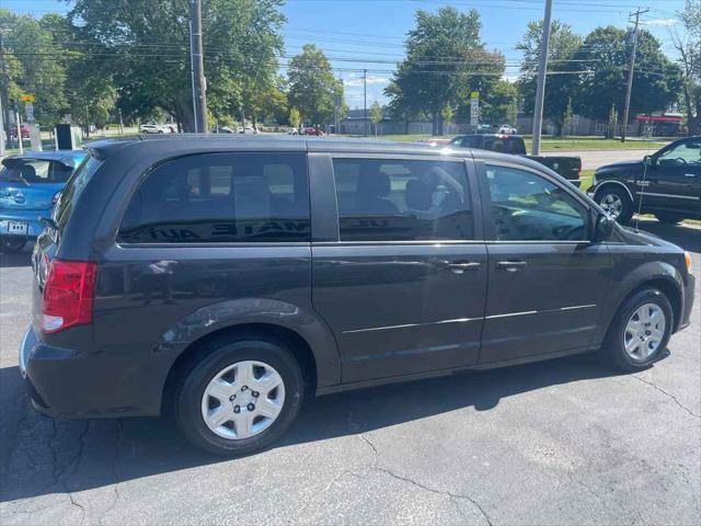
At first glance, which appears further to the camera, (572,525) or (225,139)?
(225,139)

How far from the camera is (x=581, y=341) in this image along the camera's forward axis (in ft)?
14.2

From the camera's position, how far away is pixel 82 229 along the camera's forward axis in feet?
9.42

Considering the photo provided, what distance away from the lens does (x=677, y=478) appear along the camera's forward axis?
320cm

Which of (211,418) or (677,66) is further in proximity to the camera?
(677,66)

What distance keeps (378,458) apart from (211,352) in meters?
1.17

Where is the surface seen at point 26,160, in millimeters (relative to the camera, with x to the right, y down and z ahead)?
(-5032, -1592, 8672)

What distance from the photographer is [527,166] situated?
412 cm

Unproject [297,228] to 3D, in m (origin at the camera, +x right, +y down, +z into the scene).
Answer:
(-0.31, -0.20, 3.28)

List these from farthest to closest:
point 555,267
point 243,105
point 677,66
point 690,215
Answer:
point 677,66 > point 243,105 > point 690,215 > point 555,267

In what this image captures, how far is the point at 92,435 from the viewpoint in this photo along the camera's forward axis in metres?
3.51

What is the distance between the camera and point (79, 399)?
2.94m

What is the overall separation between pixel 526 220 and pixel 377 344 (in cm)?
149

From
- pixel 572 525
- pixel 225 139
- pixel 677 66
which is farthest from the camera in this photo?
pixel 677 66

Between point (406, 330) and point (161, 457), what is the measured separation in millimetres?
1669

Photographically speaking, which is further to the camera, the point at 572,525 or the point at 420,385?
the point at 420,385

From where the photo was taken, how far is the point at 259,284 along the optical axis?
312 centimetres

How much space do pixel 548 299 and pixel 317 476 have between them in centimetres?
208

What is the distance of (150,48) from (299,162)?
105 ft

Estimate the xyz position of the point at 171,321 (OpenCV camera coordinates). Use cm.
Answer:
(-95, 31, 297)

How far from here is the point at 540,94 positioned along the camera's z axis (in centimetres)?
1777

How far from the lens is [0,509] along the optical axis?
9.14ft

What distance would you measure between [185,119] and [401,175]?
115 feet
